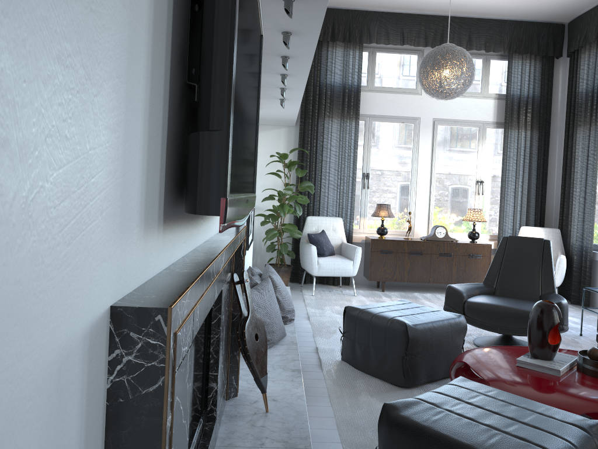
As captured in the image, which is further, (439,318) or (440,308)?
(440,308)

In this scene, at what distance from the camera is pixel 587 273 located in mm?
5600

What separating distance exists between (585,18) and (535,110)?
3.66ft

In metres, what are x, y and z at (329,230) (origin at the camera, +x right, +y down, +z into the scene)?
(0.35, 0.31, 6.05)

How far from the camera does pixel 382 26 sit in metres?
6.14

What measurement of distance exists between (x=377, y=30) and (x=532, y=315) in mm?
4453

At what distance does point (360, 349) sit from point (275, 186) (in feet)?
11.1

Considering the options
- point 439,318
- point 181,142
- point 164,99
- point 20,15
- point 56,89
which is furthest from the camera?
point 439,318

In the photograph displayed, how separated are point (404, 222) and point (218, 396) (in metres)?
4.82

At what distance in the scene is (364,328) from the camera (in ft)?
10.4

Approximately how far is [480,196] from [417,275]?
138cm

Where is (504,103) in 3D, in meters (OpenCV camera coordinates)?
(2.54, -1.24, 6.40)

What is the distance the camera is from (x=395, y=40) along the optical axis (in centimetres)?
615

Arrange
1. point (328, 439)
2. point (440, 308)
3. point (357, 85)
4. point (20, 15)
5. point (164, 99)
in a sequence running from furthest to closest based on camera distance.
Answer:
point (357, 85), point (440, 308), point (328, 439), point (164, 99), point (20, 15)

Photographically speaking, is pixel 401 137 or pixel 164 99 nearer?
pixel 164 99

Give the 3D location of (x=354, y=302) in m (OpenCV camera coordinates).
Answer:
(0.56, 1.00, 5.23)

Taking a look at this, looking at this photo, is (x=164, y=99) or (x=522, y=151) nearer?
(x=164, y=99)

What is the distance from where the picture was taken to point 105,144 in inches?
24.6

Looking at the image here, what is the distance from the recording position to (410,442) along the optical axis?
165cm

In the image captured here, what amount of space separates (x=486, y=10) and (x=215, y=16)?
232 inches

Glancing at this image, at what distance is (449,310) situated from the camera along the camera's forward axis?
12.7 feet

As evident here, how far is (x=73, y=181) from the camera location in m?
0.54

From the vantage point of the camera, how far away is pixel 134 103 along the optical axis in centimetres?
74
